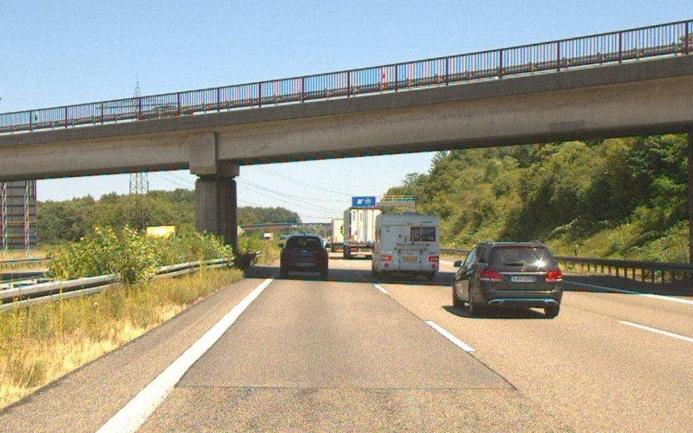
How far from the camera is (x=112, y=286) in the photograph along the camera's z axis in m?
21.0

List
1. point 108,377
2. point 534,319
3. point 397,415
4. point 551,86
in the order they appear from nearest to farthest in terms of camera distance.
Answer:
1. point 397,415
2. point 108,377
3. point 534,319
4. point 551,86

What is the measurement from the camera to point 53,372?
12.9 metres

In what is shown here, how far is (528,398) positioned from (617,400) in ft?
2.80

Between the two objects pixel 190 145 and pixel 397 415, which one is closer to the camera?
pixel 397 415

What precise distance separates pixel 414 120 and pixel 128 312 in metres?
22.0

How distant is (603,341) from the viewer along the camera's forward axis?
17.8 meters

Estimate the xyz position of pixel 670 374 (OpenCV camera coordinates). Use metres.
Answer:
(3.79, 1.76, 13.47)

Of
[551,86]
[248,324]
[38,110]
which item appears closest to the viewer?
[248,324]

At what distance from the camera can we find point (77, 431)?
9149 millimetres

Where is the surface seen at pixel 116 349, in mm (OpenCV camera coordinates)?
(-3229, 1775, 16135)

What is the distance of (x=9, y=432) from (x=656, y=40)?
29.6 metres

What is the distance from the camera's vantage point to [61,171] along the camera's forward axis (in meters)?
53.6

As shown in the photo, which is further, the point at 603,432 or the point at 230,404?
the point at 230,404

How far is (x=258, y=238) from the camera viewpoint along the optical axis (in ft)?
238

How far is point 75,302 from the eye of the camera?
19951 millimetres

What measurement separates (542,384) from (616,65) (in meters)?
25.0

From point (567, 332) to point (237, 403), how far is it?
9908 mm

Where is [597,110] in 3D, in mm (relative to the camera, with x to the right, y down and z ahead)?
(8092, -3266, 37197)

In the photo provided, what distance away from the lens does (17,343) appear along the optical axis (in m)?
14.3

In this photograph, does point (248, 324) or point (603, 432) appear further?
point (248, 324)

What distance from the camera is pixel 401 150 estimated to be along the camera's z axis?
5155cm

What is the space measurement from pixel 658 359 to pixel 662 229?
46453 mm
